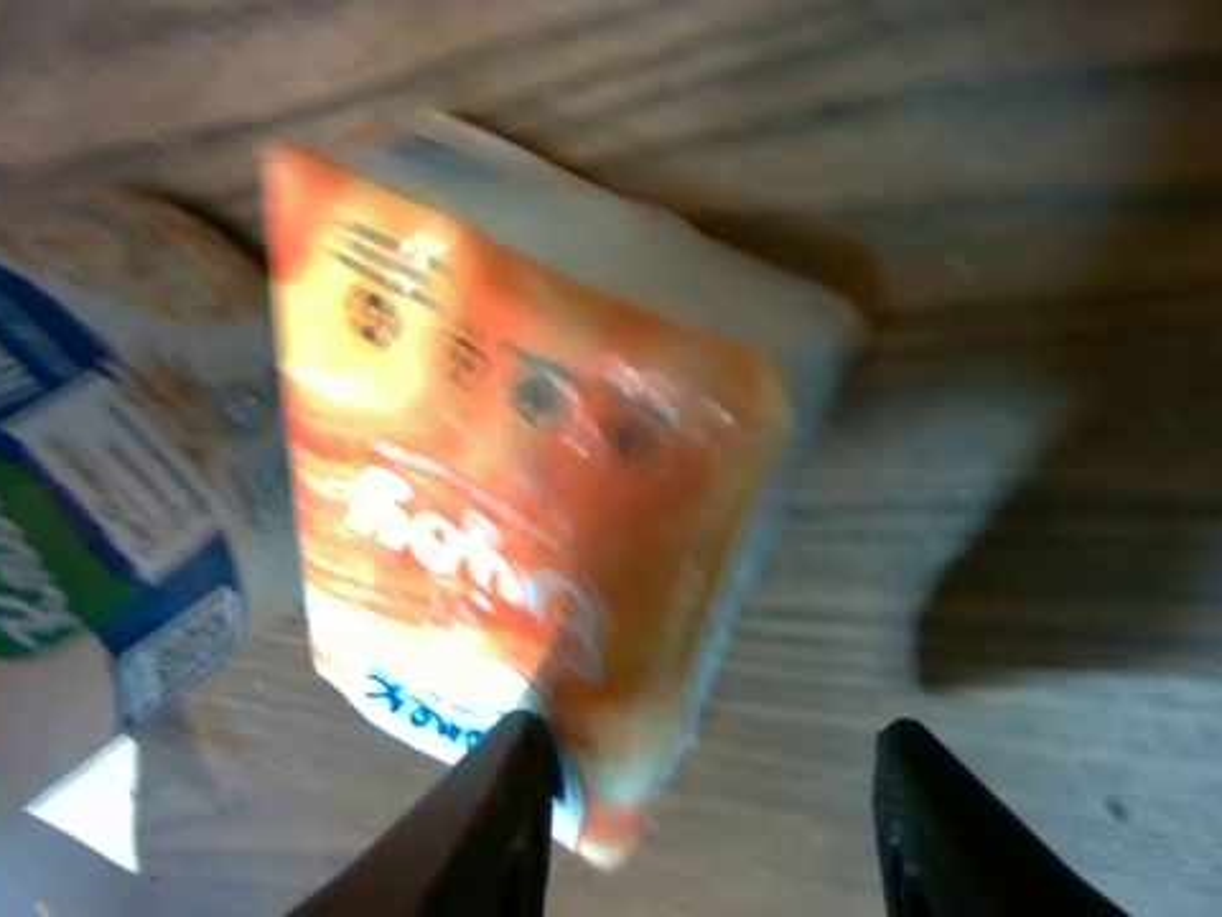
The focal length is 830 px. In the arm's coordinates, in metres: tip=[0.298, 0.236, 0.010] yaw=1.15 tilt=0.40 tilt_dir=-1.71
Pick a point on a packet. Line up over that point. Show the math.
Packet: at (563, 370)
Going straight down, the gripper lands at: (785, 651)
Offset right in the picture ≈ -0.017 m
Offset up in the picture ≈ 0.046 m
Picture right, in the arm's axes = (cos(yaw), sin(yaw)) = (cos(1.15), sin(1.15)) = (0.408, 0.913)
Picture up, in the arm's axes = (-sin(yaw), cos(yaw)) = (-0.913, 0.408)
Move = offset right * picture right + offset up * picture up = -0.017 * (0.408, 0.913) + 0.046 * (-0.913, 0.408) = (-0.049, 0.003) m
New position = tip + move = (0.298, 0.236) + (-0.049, 0.003) = (0.249, 0.239) m
Length of the move = sqrt((-0.049)^2 + 0.003^2) = 0.049 m
Lined up before the move (within 0.02 m)? 0.049 >= 0.02, so no
